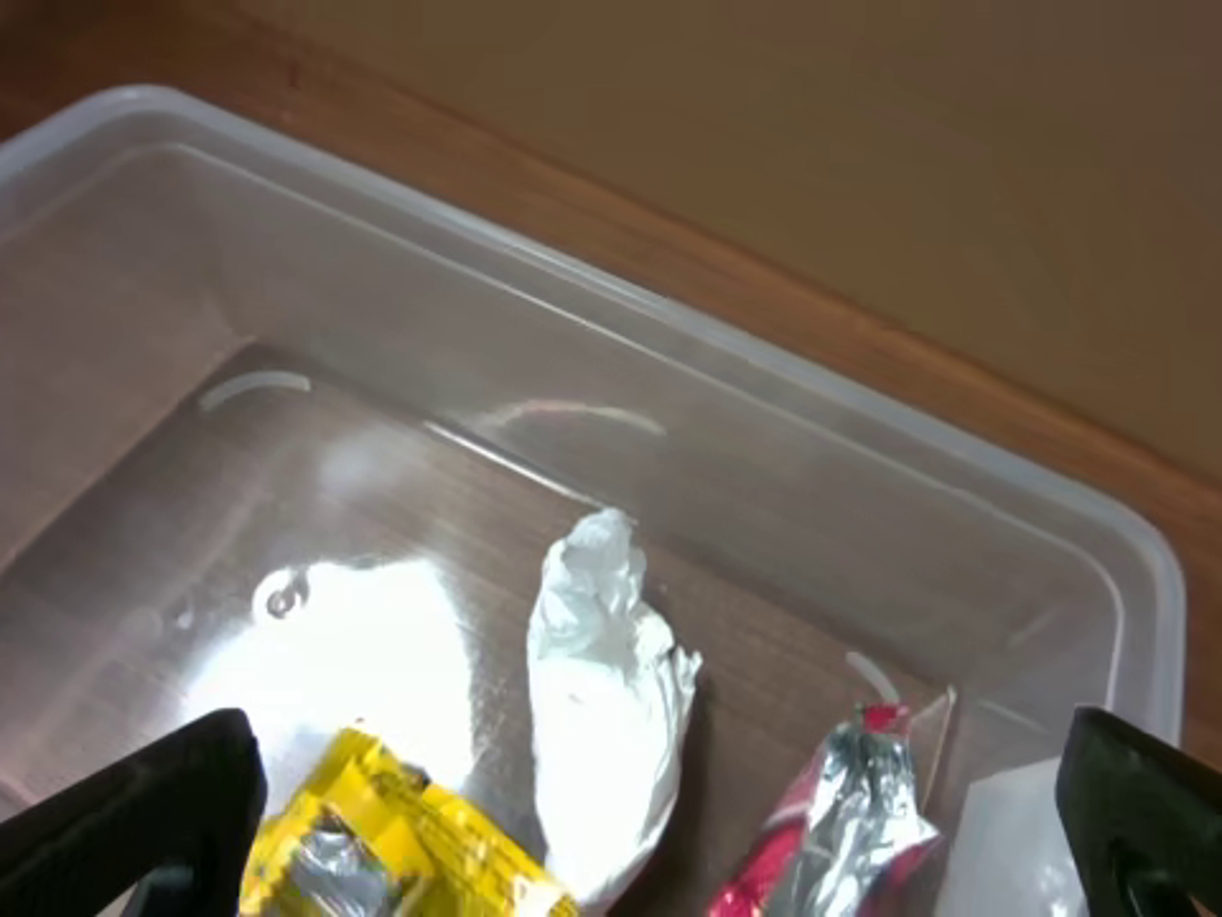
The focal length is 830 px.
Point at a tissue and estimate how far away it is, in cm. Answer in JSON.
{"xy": [604, 673], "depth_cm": 21.6}
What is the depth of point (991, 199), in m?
0.283
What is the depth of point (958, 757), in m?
0.239
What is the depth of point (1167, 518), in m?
0.310
